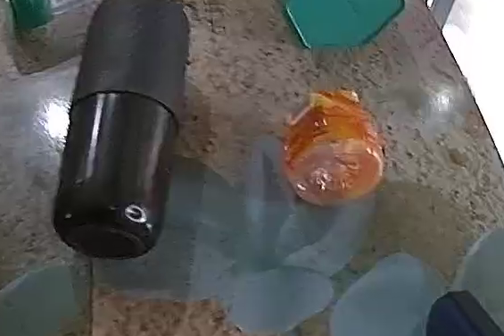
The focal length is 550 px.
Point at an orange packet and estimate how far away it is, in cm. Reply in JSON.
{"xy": [331, 147], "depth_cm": 33.3}
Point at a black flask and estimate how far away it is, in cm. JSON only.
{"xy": [121, 127], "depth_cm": 32.3}
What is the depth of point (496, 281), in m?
0.341
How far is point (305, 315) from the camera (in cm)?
32.6
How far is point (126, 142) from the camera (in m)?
0.319
